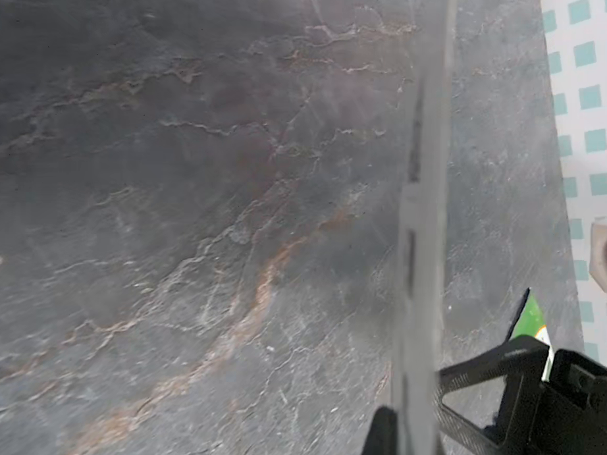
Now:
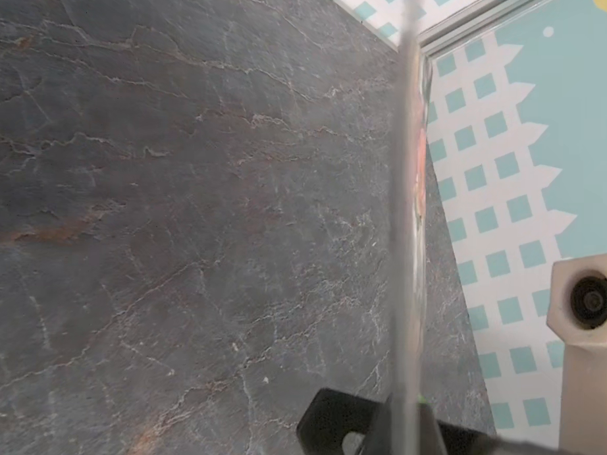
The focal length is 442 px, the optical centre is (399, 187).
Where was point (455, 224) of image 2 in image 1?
[563, 140]
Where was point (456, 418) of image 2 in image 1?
[556, 322]
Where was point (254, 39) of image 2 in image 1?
out of view
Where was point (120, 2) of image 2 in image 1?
out of view
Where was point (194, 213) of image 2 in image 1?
[403, 180]
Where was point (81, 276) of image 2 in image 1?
[352, 249]
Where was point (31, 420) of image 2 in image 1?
[343, 353]
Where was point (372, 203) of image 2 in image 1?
[508, 138]
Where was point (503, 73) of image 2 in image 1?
out of view
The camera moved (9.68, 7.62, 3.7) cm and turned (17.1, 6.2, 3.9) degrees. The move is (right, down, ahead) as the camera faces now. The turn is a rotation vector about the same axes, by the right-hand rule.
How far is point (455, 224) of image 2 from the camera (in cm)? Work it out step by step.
In image 1: (563, 140)
Lens distortion: small
Without the rotation = (563, 140) rotated by (-17.1, -6.2, -3.9) degrees = (513, 263)
Shift in x = 513 - 455 = 58 px
Pixels from centre = 513 - 399 = 114 px
Depth = (focal length * move right - pixels from centre * move ahead) / shift = (442 * 9.68 - 114 * 3.7) / 58 = (4278.56 - 421.8) / 58 = 3856.76 / 58 = 66.5 cm
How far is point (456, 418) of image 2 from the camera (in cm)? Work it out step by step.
In image 1: (556, 322)
Lens distortion: small, but non-square pixels can throw off triangulation
Estimated depth ~ 46.7 cm
